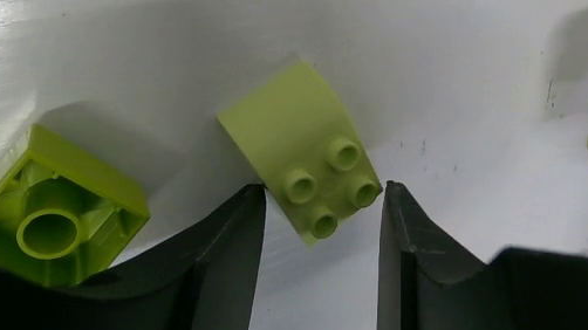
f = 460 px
### Can I get the width of the yellow-green lego located at (293, 129)? Roughly is fine.
Close to 3 cm.

### I want to know how far the yellow-green lego located at (293, 129) is from the camera. Roughly is fine.
That's 13 cm.

### So how long's the yellow-green lego located at (293, 129)? Roughly is fine.
Probably 5 cm.

